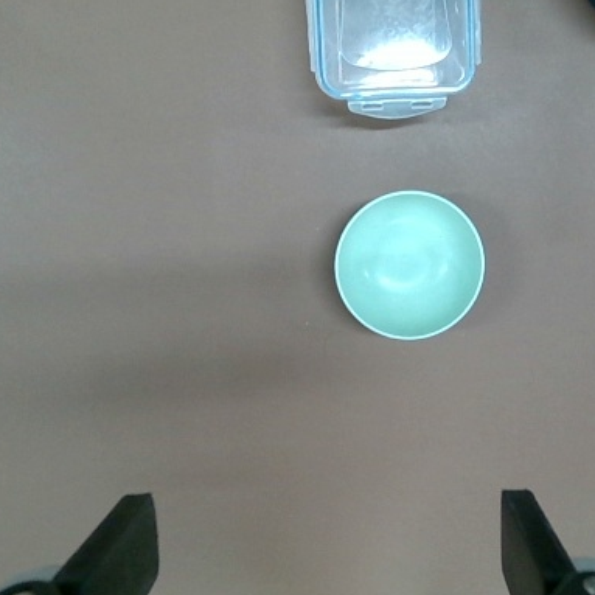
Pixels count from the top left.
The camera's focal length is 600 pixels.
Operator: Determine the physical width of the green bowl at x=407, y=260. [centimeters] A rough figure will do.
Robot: Around 14 cm
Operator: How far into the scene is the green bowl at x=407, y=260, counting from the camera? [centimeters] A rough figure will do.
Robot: Around 58 cm
